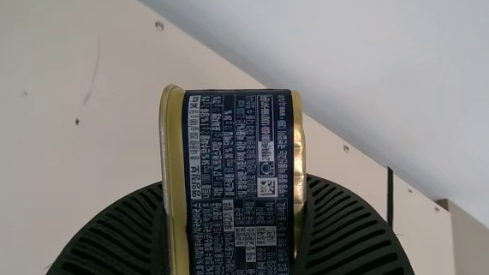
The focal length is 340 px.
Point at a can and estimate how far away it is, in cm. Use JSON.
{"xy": [233, 144], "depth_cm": 10.6}
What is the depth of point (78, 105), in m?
0.418
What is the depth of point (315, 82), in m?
0.678
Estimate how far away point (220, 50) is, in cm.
63.5
